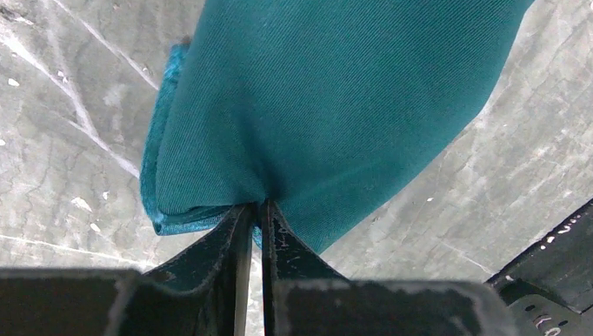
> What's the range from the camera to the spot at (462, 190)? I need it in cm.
The camera is 18 centimetres from the spot at (462, 190).
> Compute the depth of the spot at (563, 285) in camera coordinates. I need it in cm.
Close to 24 centimetres.
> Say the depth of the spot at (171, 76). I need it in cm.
11 centimetres or so.
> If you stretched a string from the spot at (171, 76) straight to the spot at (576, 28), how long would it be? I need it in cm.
Looks like 14 centimetres.
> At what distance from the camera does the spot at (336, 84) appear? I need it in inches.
4 inches, roughly.
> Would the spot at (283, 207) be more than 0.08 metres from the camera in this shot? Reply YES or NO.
YES
